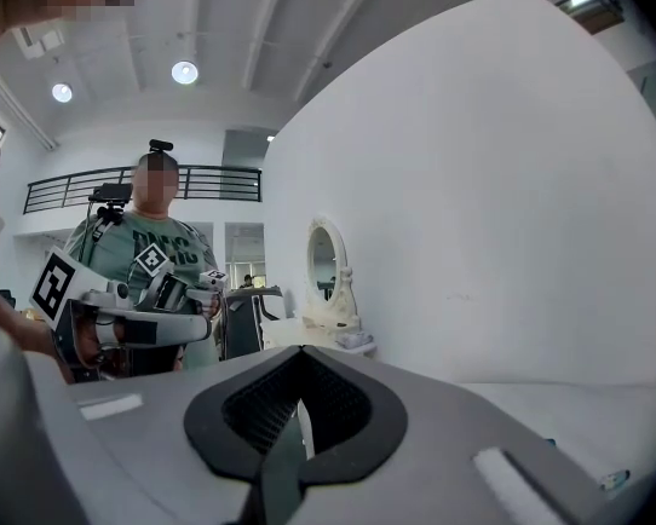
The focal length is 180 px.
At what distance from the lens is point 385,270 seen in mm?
896

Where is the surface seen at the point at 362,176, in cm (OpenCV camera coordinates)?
(20.6, -49.6, 99.5)

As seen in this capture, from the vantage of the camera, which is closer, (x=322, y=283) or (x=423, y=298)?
(x=423, y=298)

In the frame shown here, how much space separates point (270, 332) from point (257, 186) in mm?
3467

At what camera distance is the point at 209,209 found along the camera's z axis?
306.8 cm

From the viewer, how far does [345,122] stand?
107.8 cm

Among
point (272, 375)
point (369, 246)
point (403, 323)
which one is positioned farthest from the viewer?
point (369, 246)

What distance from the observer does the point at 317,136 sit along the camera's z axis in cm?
141.4

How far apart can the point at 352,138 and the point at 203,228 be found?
133.55 inches

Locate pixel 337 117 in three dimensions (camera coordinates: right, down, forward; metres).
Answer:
(0.093, -1.069, 1.150)

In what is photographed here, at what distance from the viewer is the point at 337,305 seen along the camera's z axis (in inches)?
46.90

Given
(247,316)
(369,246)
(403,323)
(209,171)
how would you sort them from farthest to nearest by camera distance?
(209,171)
(247,316)
(369,246)
(403,323)

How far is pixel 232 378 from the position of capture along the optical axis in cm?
6.4

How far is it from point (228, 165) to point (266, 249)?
97.56 inches

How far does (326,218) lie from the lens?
51.88 inches

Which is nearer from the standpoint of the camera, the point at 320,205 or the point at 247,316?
the point at 320,205

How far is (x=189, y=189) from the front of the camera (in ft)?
9.74

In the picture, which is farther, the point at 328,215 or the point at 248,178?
the point at 248,178

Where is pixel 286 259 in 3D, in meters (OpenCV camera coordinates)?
(-0.513, -0.038, 2.197)

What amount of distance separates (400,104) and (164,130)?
5.28 meters

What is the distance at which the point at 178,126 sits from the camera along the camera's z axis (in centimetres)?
290.7

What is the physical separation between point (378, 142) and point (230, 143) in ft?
15.14

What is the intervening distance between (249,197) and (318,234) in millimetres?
2970
